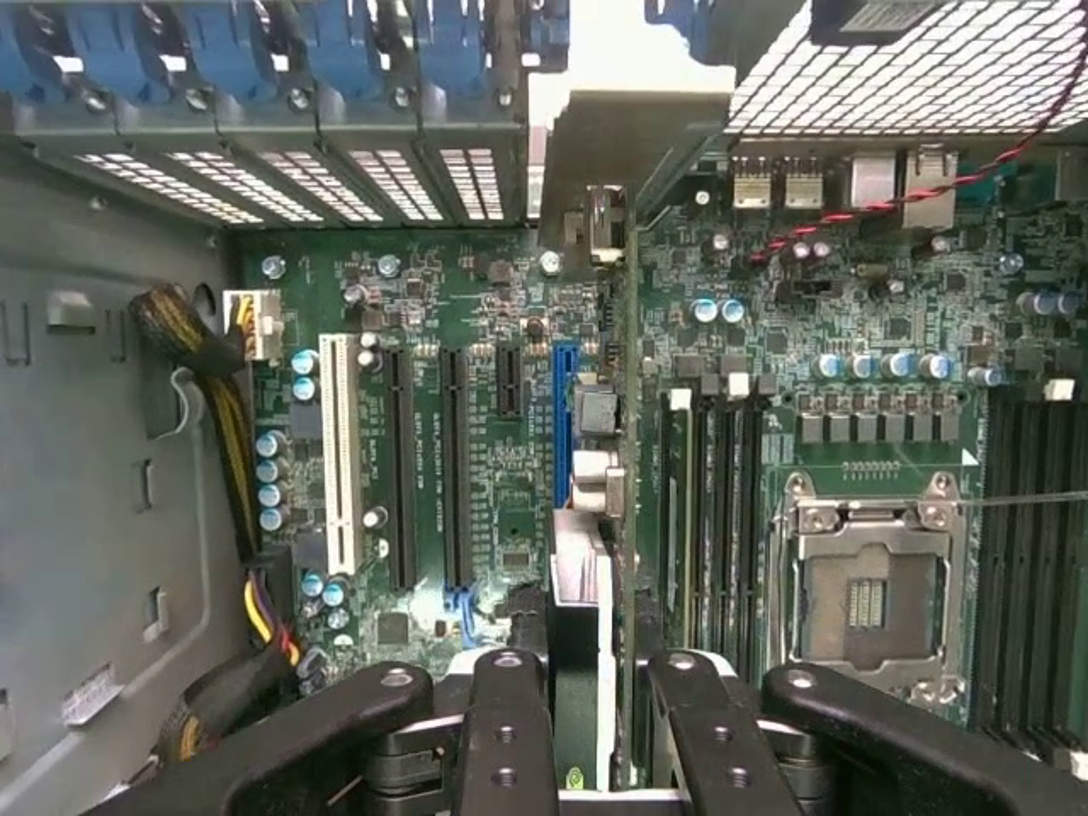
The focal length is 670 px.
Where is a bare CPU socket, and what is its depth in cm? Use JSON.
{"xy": [867, 587], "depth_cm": 25.5}
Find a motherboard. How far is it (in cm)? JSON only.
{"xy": [476, 323], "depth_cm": 24.5}
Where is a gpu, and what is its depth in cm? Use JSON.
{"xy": [582, 587], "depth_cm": 12.6}
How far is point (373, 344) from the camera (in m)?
0.237
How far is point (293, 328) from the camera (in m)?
0.243
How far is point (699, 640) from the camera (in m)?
0.254
